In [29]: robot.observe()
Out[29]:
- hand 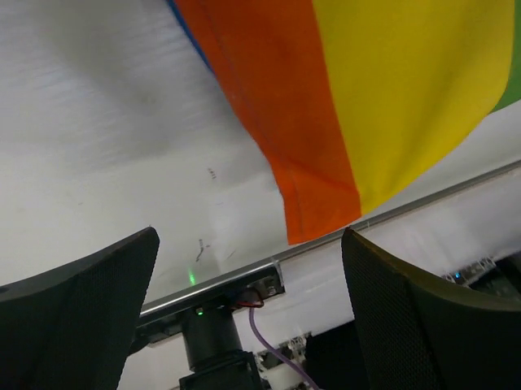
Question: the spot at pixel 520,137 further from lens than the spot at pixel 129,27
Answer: yep

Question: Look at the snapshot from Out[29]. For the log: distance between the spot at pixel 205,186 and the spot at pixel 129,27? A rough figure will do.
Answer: Roughly 11 cm in a straight line.

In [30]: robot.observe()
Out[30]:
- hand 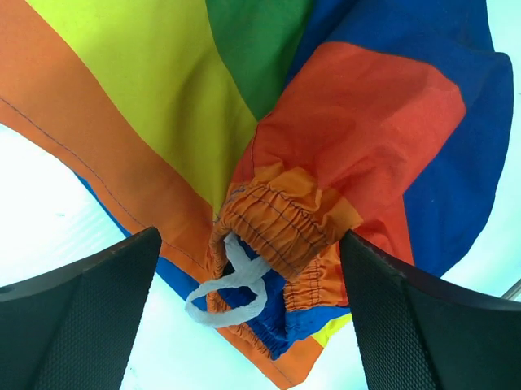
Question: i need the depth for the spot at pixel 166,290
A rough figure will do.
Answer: 23 cm, roughly.

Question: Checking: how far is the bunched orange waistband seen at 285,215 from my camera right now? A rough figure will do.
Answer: About 13 cm.

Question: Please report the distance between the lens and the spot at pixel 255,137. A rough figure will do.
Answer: 16 cm, roughly.

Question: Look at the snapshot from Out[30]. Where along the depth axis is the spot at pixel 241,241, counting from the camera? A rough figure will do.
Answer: Maybe 15 cm.

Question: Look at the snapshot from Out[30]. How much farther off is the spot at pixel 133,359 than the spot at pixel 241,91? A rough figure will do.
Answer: Close to 4 cm.

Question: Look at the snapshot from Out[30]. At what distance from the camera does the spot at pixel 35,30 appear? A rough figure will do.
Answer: Roughly 15 cm from the viewpoint.

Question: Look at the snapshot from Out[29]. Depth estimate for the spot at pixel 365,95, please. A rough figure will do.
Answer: That's 19 cm.

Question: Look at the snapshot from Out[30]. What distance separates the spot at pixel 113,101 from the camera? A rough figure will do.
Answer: The camera is 17 cm from the spot at pixel 113,101.

